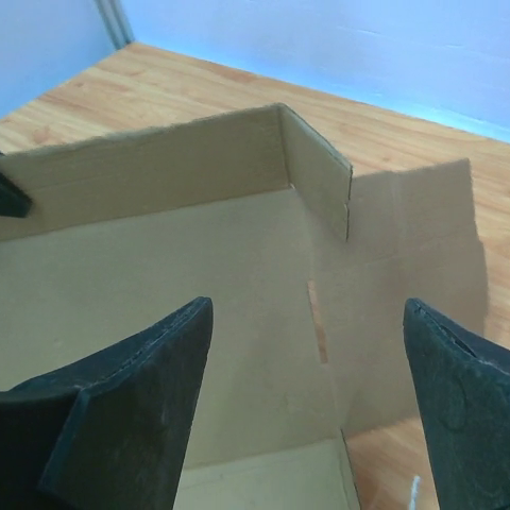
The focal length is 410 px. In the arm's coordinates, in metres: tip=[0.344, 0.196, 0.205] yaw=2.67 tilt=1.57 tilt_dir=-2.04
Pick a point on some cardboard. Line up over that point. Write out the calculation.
Cardboard: at (224, 207)
Spot straight below the gripper: (313, 452)
Gap right in the picture ≈ -0.048 m
Gap up in the picture ≈ 0.102 m
Picture right, in the arm's axes = (cos(yaw), sin(yaw)) = (cos(2.67), sin(2.67)) = (-0.891, 0.454)
Picture up, in the arm's axes = (-sin(yaw), cos(yaw)) = (-0.454, -0.891)
Move = gap right × picture right + gap up × picture up = -0.048 × (-0.891, 0.454) + 0.102 × (-0.454, -0.891) = (-0.004, -0.113) m
Target = tip + move = (0.344, 0.196) + (-0.004, -0.113) = (0.340, 0.083) m
Length of the move = √((-0.004)² + (-0.113)²) = 0.113 m
Lined up before the move (within 0.02 m)? 0.113 ≥ 0.02, so no
